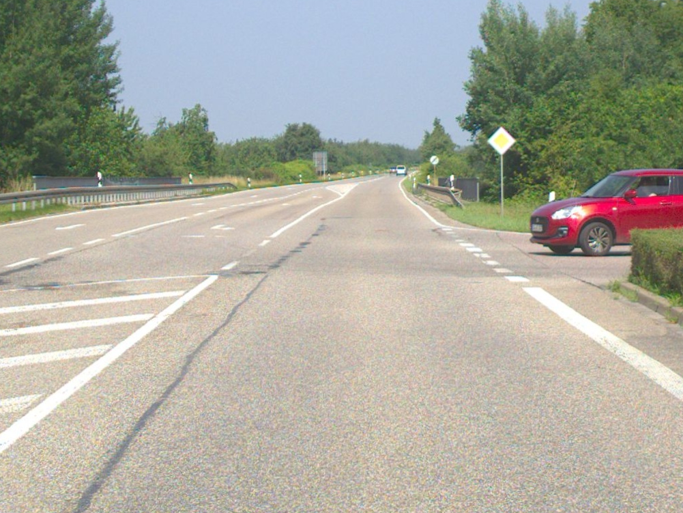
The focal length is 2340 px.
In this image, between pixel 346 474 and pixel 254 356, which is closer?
pixel 346 474

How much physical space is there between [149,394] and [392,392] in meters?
1.63

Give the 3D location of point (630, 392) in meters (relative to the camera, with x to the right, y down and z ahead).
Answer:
(1.97, 0.92, 15.94)

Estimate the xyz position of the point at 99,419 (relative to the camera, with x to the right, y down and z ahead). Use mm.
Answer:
(-1448, 972, 14046)

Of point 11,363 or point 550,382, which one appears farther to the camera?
point 11,363

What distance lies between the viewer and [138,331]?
21.6 metres

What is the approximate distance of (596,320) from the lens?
23360 mm

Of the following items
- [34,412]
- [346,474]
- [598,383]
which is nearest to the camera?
[346,474]

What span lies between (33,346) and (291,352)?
228 centimetres

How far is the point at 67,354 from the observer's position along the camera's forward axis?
61.8ft

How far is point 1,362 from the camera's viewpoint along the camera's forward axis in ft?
59.0

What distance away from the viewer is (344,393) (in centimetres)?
1576

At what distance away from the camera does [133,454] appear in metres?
12.4

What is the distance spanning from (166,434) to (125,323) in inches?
372

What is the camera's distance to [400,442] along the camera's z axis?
1295 centimetres

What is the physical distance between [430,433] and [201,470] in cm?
207

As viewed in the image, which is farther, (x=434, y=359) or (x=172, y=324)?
(x=172, y=324)

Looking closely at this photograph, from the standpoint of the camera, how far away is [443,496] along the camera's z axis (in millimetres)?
10901

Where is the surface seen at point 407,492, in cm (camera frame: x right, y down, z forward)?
(31, 110, 1101)

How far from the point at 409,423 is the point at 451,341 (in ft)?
21.0

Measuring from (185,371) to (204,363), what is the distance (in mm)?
725

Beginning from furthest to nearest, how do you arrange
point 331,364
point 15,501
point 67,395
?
point 331,364 → point 67,395 → point 15,501

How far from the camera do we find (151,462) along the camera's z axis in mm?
12037
